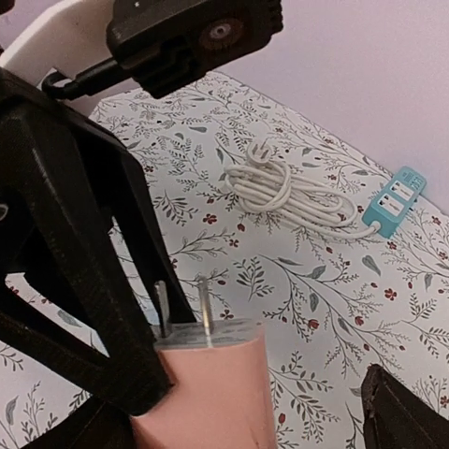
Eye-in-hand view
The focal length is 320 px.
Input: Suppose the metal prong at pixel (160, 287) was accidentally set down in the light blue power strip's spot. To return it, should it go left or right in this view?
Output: left
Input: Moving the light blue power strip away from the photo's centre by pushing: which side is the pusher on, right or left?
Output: left
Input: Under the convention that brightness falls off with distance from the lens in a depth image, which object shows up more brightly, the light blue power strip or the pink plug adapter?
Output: the pink plug adapter
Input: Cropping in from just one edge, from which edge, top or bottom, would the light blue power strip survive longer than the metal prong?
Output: bottom
